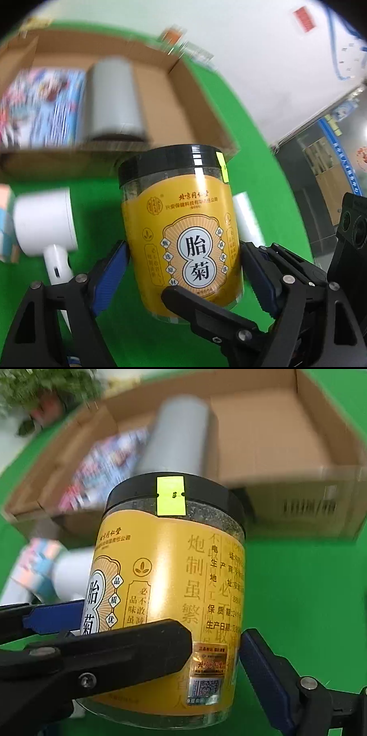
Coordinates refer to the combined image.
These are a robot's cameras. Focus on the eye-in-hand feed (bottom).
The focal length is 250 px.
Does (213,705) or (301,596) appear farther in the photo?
(301,596)

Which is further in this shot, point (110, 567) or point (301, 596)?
point (301, 596)

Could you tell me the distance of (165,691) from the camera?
0.088m

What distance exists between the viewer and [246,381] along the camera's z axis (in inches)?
14.05

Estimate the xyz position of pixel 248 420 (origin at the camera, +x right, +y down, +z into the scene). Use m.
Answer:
(0.105, -0.206, 0.339)

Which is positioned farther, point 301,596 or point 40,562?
point 40,562

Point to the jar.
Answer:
[177, 568]

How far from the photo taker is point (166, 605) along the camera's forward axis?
0.099 meters

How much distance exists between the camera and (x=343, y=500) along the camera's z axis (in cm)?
16.3

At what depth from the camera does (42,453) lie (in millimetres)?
370

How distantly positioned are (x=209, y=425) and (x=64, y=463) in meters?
0.236

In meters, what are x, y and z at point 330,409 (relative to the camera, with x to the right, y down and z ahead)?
(0.178, -0.169, 0.219)

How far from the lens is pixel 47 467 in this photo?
37.2 cm

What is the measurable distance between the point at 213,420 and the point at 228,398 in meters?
0.172

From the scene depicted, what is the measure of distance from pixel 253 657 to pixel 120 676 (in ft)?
0.192

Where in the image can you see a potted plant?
[45,379]

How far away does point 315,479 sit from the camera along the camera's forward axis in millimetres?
153

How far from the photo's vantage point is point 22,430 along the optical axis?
0.799 m

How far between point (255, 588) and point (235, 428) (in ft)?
0.828
